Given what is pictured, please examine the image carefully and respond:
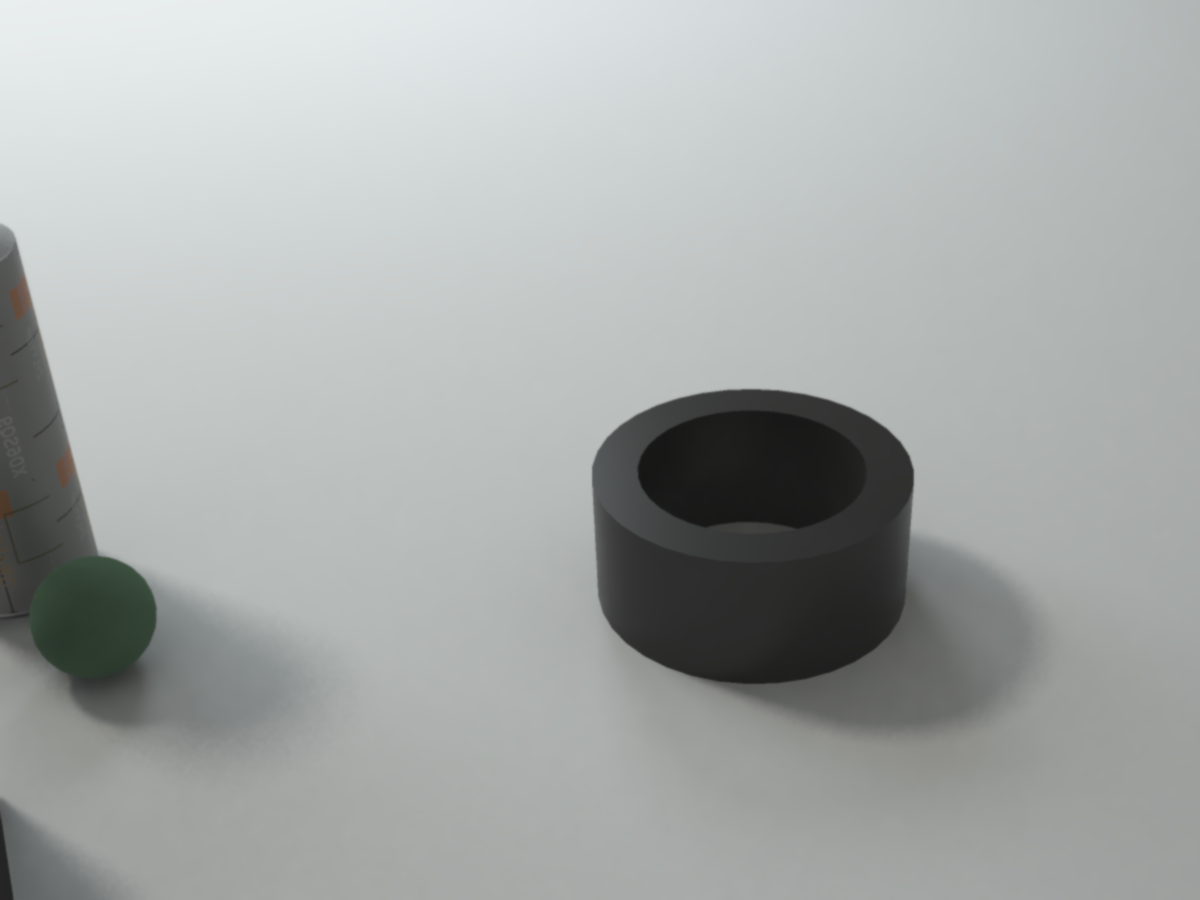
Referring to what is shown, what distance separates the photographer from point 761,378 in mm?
666

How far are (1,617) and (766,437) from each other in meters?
0.275

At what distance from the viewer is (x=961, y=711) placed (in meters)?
0.482

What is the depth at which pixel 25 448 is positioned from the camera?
0.514 m

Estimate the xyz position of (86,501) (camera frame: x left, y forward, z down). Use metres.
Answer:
(0.200, 0.606, 0.020)

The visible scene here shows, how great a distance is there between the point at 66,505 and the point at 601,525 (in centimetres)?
18.7

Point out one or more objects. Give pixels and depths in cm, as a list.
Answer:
- ball (93, 616): 49.1 cm

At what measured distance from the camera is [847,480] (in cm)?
53.8

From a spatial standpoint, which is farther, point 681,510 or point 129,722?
point 681,510

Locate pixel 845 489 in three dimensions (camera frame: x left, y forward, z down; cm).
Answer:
(-8.5, 54.1, 1.4)

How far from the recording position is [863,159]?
0.873 m

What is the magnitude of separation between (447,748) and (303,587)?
0.104 meters

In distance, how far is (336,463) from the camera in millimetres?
622

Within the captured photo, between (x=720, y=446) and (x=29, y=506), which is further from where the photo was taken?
(x=720, y=446)

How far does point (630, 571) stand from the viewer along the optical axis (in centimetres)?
49.8

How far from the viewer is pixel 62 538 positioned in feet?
1.764

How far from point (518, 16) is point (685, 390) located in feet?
1.866

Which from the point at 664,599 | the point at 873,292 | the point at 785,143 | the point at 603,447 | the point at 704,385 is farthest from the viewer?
the point at 785,143
